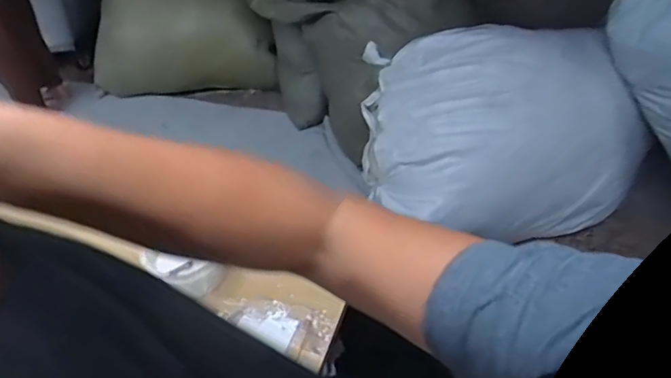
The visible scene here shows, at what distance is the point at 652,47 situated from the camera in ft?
3.782

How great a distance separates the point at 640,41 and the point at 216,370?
121.9 cm

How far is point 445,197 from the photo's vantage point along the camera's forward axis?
1.397 m

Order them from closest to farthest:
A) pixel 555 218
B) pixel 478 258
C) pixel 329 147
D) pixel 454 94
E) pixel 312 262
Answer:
pixel 478 258
pixel 312 262
pixel 454 94
pixel 555 218
pixel 329 147

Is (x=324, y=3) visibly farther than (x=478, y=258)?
Yes

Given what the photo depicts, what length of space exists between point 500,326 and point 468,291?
0.025 metres

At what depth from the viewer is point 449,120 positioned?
134.2 cm

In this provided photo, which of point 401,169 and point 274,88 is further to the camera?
point 274,88

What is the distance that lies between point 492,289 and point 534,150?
1217 mm

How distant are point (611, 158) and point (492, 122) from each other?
0.365 m

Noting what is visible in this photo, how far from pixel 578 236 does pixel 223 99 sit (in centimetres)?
178.5

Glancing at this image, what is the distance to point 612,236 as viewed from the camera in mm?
1547

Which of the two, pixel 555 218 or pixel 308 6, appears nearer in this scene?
pixel 555 218

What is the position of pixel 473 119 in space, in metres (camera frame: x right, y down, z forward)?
(0.351, -0.176, 1.340)

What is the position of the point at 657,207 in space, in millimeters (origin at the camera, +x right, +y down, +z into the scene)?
(925, 54, 1506)

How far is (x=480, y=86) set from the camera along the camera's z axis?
1.315 meters

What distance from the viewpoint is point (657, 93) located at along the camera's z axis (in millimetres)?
1249

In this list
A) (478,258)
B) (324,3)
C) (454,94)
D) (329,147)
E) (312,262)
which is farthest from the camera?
(329,147)

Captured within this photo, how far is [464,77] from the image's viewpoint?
1.318 metres

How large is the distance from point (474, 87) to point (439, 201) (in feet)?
1.009

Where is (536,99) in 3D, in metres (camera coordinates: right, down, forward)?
(0.522, -0.231, 1.360)

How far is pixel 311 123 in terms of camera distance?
2.279 meters

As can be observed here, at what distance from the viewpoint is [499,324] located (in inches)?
10.74
